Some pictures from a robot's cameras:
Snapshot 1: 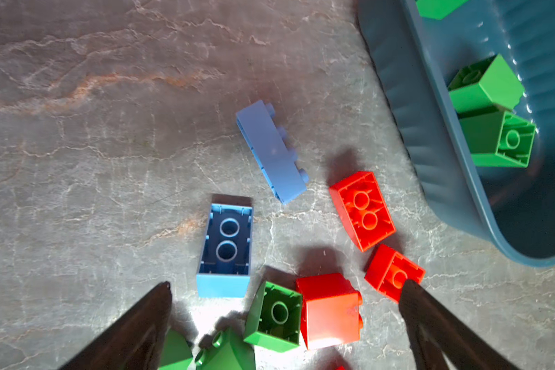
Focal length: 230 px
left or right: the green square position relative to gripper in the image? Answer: right
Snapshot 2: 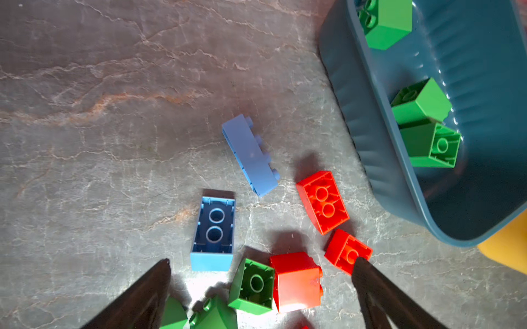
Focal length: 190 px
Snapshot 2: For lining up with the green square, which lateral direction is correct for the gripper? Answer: right
